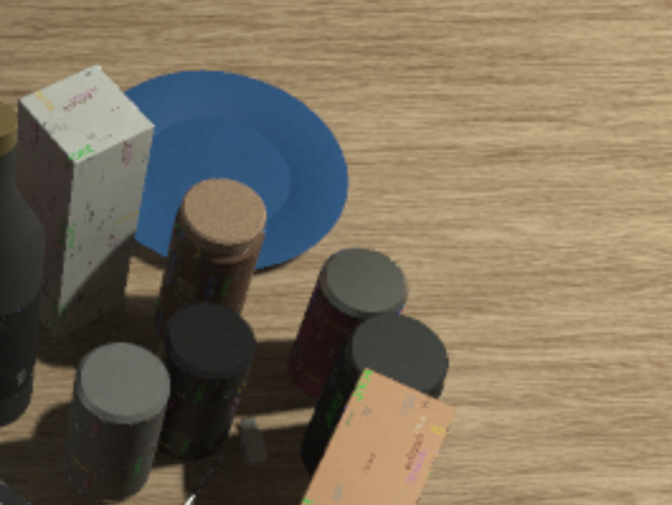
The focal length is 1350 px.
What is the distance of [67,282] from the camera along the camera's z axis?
3.305 feet

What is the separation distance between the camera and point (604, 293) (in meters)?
1.218

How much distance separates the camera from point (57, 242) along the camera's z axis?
97.7 cm

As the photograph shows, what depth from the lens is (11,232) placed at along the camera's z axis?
843 mm

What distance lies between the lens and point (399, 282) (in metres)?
1.015

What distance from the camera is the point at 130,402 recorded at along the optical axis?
898mm

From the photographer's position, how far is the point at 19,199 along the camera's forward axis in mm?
846

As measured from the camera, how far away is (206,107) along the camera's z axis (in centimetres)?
124.4
